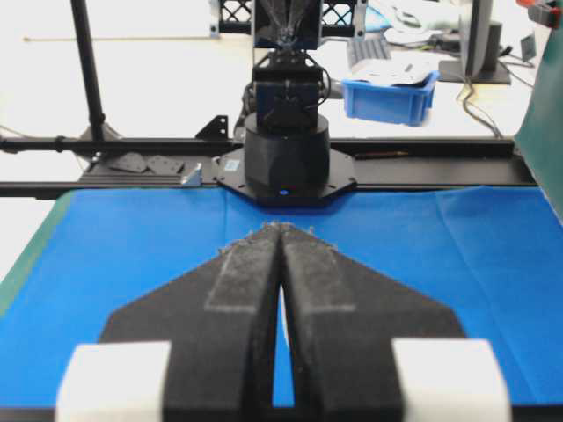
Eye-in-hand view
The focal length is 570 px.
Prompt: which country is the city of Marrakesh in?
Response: Morocco

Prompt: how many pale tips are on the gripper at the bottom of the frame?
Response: There are two pale tips.

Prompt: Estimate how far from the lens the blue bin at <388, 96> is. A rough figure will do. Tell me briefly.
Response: About 1.08 m.

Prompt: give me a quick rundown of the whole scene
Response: A dark gripper with pale tips reaches in from the bottom over a work surface covered in blue material. A black robot arm is mounted behind it next to a dark frame, with a plastic container, cables and other clutter on a white surface in the background.

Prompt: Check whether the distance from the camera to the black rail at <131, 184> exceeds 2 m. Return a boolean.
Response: False

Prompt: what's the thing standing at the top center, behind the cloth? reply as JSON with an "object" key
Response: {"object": "black robot arm on a round base"}

